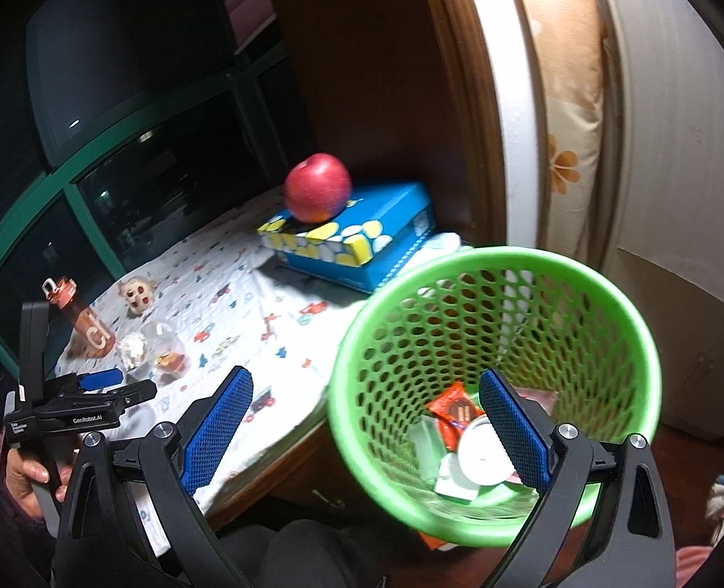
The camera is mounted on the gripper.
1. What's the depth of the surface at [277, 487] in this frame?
around 27.8 cm
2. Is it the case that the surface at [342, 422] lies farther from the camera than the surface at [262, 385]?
no
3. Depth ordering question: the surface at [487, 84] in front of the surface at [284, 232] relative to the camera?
yes
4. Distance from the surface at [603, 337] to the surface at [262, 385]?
around 35.9 cm
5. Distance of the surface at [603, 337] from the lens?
around 19.9 cm
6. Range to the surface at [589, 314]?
around 21.7 cm
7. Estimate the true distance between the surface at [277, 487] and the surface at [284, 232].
around 33.1 cm
